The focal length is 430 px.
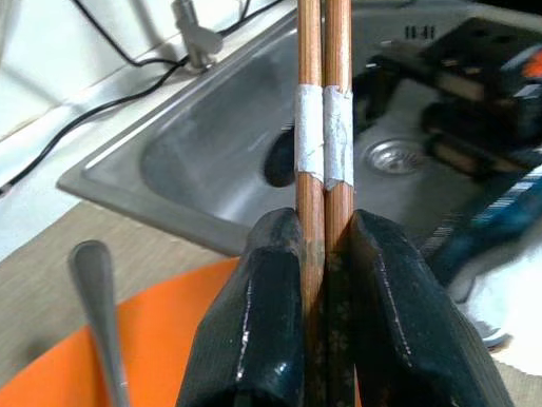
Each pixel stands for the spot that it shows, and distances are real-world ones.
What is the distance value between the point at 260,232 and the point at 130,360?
0.147 m

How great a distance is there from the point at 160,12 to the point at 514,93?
549 mm

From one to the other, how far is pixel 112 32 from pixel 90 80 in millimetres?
69

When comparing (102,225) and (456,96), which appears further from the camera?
(102,225)

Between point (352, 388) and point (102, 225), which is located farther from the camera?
point (102, 225)

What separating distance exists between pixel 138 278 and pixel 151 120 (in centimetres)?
24.9

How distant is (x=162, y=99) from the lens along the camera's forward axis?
1.805 ft

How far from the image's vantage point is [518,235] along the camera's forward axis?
0.128 metres

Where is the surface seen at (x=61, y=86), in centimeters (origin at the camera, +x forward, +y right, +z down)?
(50.0, -24.4, -13.6)

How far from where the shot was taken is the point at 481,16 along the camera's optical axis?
163 mm

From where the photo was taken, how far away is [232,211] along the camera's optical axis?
596mm

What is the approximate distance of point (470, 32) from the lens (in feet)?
0.525

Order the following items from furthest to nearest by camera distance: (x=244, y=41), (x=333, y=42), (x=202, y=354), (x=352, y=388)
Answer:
(x=244, y=41), (x=333, y=42), (x=352, y=388), (x=202, y=354)

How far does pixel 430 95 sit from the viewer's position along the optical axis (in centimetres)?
17.6

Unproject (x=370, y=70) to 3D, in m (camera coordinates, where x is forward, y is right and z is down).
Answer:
(0.191, 0.046, -0.061)

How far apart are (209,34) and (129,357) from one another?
1.438 ft

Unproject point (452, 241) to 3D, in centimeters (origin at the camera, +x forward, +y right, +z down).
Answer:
(12.8, 5.6, 1.2)

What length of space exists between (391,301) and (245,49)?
1.974ft

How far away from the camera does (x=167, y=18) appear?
1.959ft

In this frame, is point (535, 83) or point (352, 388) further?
point (535, 83)

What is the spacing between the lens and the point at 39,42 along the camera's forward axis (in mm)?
466

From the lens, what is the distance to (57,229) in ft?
1.249

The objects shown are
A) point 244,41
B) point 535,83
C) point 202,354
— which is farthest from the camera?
point 244,41
